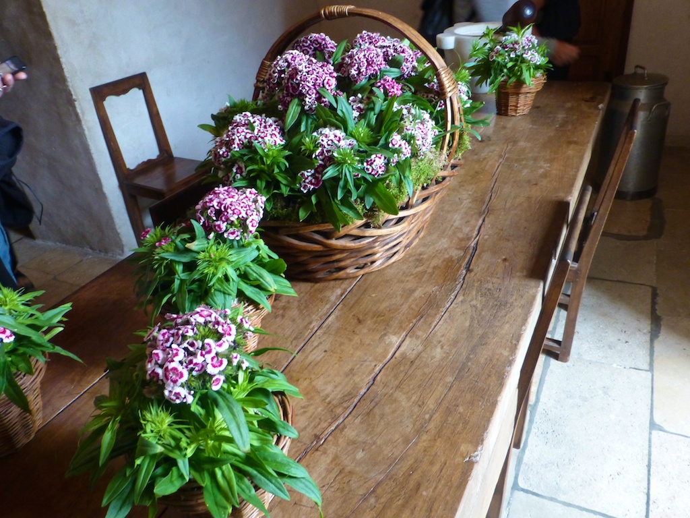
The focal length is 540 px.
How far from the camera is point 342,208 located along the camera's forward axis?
3.45 ft

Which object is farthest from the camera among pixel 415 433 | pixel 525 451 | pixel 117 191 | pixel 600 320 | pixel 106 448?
pixel 117 191

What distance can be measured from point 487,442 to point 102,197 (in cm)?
246

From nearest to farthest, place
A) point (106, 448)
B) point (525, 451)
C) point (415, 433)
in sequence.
point (106, 448), point (415, 433), point (525, 451)

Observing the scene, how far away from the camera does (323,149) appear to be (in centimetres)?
105

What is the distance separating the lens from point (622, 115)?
2.94m

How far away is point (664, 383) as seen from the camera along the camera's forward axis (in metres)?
2.01

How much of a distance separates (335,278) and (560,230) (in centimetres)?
60

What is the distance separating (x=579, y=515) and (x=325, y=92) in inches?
56.0

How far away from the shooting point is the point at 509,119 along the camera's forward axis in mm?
2115

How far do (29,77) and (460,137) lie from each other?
2.11m

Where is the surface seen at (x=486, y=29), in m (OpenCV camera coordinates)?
(0.55, -0.89, 2.10)

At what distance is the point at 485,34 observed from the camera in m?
2.06

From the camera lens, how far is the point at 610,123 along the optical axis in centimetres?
304

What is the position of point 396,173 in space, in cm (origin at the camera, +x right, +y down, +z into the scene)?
(10, -17, 107)

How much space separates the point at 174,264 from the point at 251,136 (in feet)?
1.07

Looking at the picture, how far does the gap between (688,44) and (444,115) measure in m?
3.05

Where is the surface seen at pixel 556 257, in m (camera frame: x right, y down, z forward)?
(0.54, 0.00, 1.36)

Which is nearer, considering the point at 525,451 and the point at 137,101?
the point at 525,451

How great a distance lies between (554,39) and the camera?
2.49 metres

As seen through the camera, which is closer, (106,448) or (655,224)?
(106,448)

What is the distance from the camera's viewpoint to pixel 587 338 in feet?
7.39
